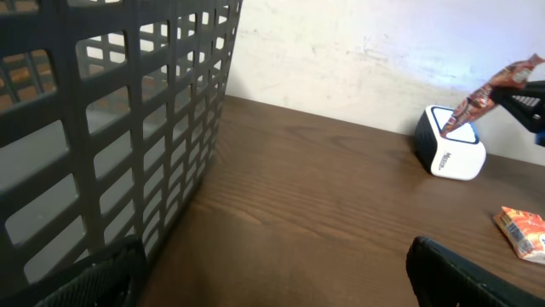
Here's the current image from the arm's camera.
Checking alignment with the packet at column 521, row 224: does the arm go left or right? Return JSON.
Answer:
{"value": "right"}
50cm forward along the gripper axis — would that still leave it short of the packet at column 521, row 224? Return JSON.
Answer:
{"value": false}
